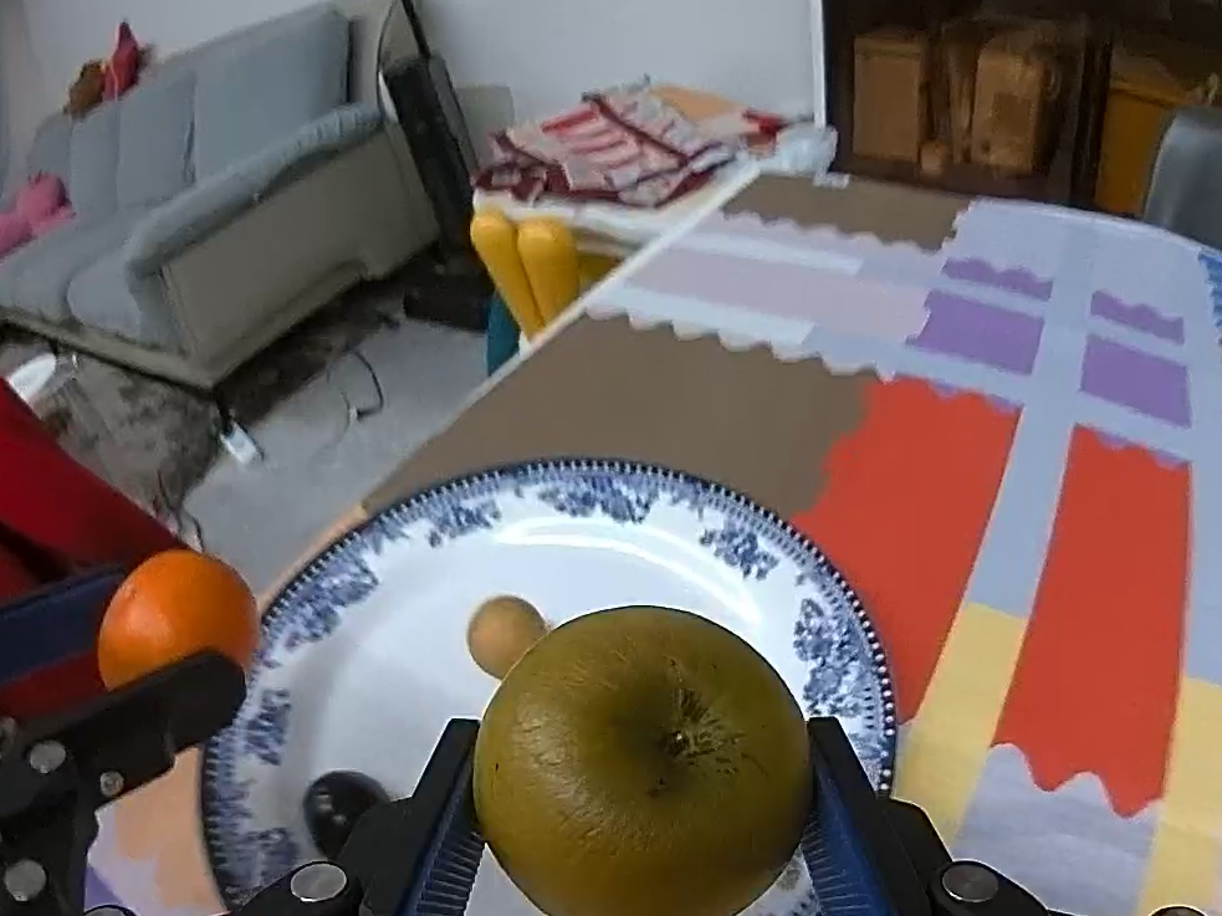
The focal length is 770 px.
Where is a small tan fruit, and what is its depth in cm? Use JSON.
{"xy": [502, 630], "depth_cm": 23.0}
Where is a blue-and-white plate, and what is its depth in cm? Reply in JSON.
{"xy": [364, 670], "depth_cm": 24.7}
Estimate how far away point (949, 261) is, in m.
0.42
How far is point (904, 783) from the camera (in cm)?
20.3
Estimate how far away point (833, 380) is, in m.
0.34
